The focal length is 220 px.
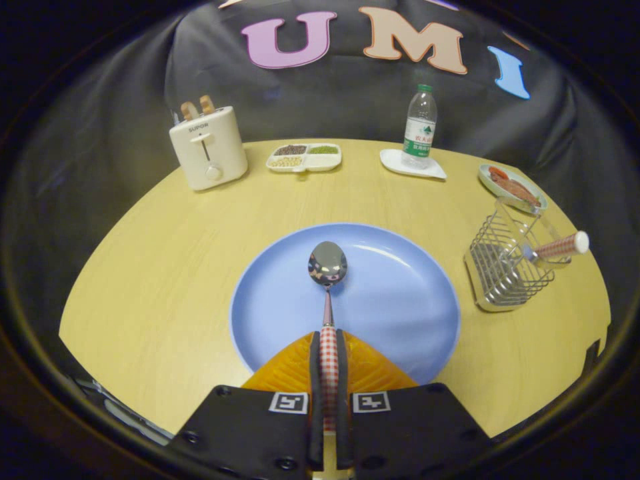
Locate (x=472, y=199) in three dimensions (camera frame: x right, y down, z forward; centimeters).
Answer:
(29.8, -9.6, 34.9)

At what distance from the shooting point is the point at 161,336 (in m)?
0.177

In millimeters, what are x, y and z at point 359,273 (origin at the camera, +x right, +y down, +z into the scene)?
(41, 39, 223)

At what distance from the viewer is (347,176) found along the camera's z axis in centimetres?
40.8

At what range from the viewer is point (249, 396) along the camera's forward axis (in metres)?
0.059

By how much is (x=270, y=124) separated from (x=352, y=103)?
28.6 cm

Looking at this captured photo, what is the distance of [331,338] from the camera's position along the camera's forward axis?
125 millimetres

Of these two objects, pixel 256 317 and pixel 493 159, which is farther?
pixel 493 159

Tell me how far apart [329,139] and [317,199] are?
358 mm

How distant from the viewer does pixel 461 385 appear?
0.390ft

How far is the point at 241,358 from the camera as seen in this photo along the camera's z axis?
13.7 cm

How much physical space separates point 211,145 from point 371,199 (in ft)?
1.017

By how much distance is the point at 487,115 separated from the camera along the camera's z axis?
1.478 ft

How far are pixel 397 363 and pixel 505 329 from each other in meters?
0.138

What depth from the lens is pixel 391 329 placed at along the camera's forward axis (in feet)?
0.568

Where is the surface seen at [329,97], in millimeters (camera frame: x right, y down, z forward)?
(23, -518, 551)

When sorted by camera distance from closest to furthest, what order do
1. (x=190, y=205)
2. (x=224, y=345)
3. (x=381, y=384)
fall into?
(x=381, y=384) → (x=224, y=345) → (x=190, y=205)

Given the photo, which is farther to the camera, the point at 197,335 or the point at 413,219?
the point at 413,219

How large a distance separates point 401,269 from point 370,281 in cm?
3.8

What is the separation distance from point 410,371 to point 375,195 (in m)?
0.303

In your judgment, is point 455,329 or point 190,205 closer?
point 455,329

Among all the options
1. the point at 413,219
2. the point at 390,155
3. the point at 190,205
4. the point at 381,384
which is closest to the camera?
the point at 381,384

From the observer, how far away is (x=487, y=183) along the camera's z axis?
0.373 m
